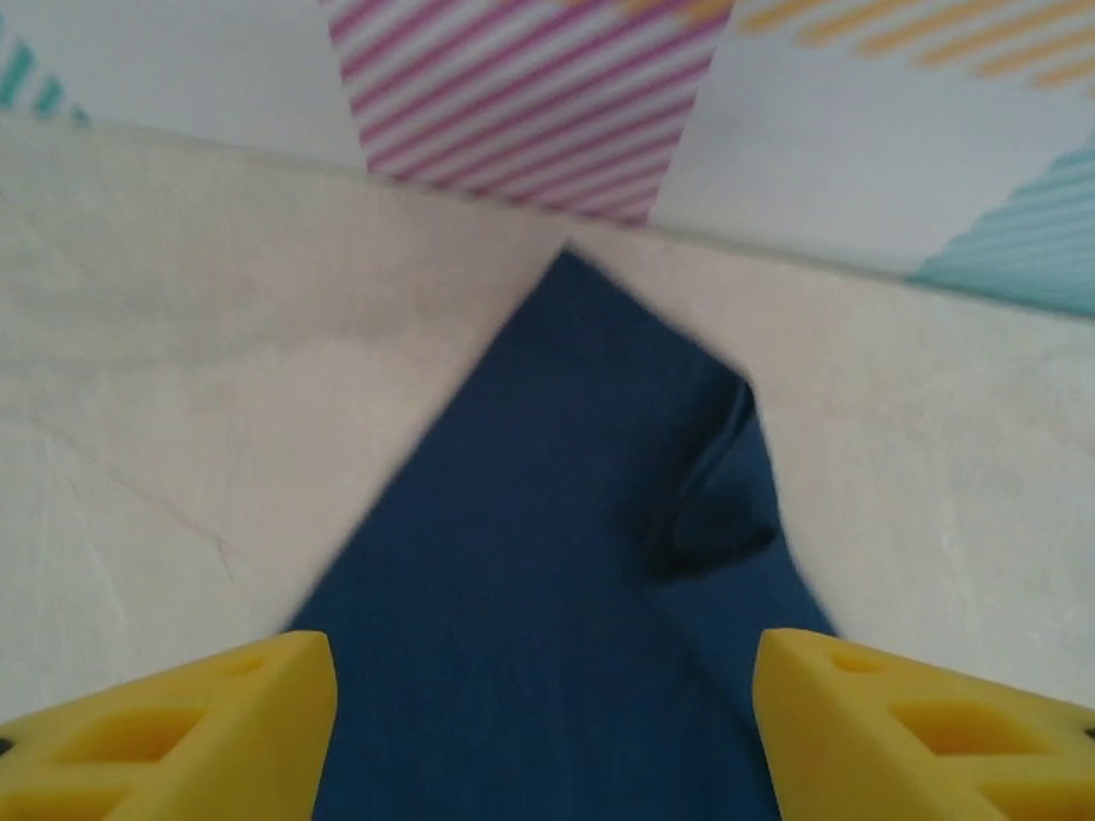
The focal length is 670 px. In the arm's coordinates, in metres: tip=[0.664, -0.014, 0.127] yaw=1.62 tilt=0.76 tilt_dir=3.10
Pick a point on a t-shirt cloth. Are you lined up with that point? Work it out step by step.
T-shirt cloth: pixel (550, 602)
Where the gripper would land if it went straight down: (512, 647)
Gap right in the image ≈ 0.010 m
Gap up in the image ≈ 0.011 m
Image right, in the arm's axes = (cos(yaw), sin(yaw)) = (cos(1.62), sin(1.62)) = (-0.049, 0.999)
Image up, in the arm's axes = (-sin(yaw), cos(yaw)) = (-0.999, -0.049)
Move = gap right * image right + gap up * image up = 0.010 * (-0.049, 0.999) + 0.011 * (-0.999, -0.049) = (-0.011, 0.009) m
New position = tip + move = (0.664, -0.014) + (-0.011, 0.009) = (0.653, -0.005) m
Distance to move = sqrt((-0.011)^2 + 0.009^2) = 0.014 m
Lined up (within 0.02 m)? 0.014 < 0.02, so yes
